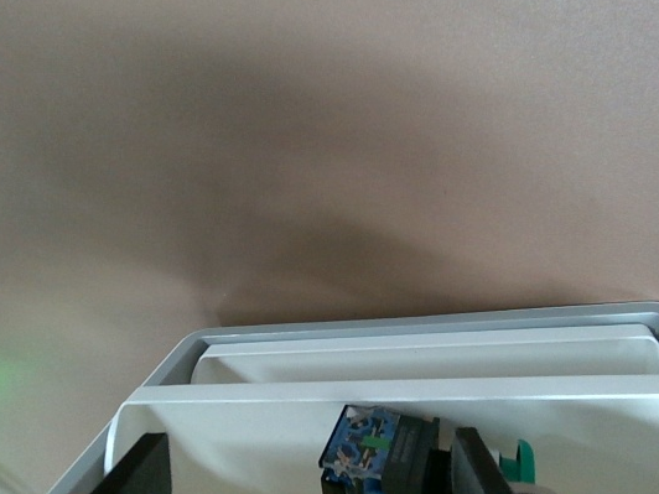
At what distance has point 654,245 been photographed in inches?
8.77

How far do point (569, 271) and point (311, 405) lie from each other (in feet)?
0.477

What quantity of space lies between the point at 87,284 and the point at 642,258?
0.332 meters

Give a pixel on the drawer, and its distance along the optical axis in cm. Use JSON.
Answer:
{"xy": [228, 445], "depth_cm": 22.3}

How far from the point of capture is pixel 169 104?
25.6 cm

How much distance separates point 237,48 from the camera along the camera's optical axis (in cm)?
23.5

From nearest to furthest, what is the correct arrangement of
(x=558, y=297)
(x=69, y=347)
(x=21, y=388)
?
(x=558, y=297) < (x=69, y=347) < (x=21, y=388)

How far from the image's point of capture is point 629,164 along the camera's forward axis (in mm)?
211

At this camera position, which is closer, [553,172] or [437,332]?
[553,172]

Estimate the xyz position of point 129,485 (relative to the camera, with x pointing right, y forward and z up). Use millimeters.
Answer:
(-51, 122, -61)

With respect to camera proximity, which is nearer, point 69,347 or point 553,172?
point 553,172

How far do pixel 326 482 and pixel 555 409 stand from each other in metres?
0.089

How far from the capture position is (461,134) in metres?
0.225

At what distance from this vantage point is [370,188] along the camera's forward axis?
0.248 m

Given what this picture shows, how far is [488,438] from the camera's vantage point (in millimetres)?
182

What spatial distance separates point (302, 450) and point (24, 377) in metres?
0.296

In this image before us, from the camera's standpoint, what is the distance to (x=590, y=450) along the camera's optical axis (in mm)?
172

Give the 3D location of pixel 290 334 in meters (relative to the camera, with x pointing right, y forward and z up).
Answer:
(-0.023, 0.287, -0.053)
